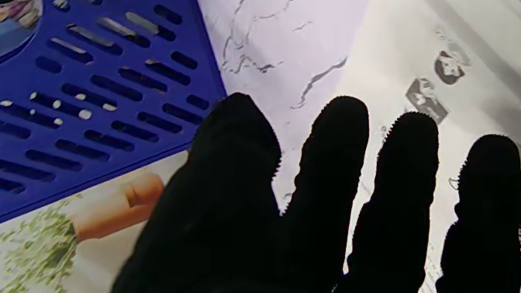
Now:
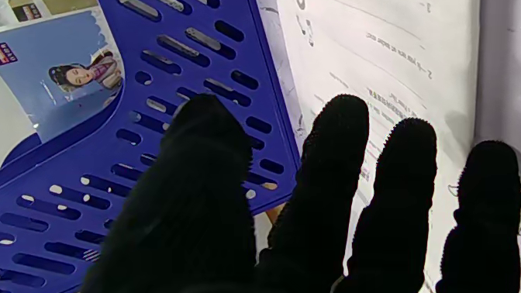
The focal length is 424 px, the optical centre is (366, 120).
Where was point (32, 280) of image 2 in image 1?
out of view
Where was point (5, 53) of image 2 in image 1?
out of view
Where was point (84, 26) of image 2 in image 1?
out of view
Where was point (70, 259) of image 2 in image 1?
out of view
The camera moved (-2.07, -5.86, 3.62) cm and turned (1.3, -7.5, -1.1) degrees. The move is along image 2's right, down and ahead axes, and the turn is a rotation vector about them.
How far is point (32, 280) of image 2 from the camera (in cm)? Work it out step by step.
Match in image 1: out of view, so can't triangulate
Estimated depth ≈ 36.2 cm
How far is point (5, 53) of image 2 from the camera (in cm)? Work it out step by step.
Match in image 1: out of view, so can't triangulate
Estimated depth ≈ 39.8 cm
